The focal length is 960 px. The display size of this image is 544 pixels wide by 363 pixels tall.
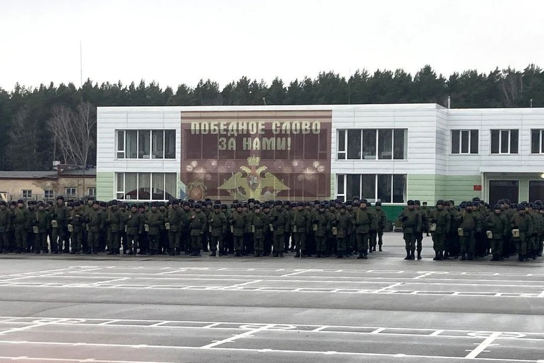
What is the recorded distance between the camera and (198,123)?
55.3m

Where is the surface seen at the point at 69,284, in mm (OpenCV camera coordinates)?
(-4266, 2166, 20312)

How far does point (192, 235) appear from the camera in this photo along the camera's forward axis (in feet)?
98.5

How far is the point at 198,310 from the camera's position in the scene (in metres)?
15.7

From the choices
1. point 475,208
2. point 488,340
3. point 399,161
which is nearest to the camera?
point 488,340

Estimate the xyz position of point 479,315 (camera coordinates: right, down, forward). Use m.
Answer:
(3.25, 2.09, 15.12)

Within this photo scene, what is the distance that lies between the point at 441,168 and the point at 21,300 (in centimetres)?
3876

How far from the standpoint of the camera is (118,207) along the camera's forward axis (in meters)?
30.9

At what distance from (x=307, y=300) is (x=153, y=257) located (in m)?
13.4

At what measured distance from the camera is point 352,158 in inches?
2112

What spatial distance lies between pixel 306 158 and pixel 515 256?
24.9 m

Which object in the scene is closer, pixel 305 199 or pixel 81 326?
pixel 81 326

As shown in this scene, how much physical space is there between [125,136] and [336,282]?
3752 cm

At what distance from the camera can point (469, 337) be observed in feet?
41.5

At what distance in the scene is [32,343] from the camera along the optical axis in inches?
479

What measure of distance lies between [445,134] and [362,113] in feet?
16.0

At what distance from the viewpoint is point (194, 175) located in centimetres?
5534

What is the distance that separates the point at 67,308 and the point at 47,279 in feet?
19.2

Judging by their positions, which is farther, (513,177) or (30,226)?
(513,177)

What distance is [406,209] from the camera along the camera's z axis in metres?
27.9

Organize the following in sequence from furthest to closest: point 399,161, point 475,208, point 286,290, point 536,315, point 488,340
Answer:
point 399,161 → point 475,208 → point 286,290 → point 536,315 → point 488,340

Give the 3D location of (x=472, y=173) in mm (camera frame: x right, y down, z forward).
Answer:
(11285, -430, 54188)
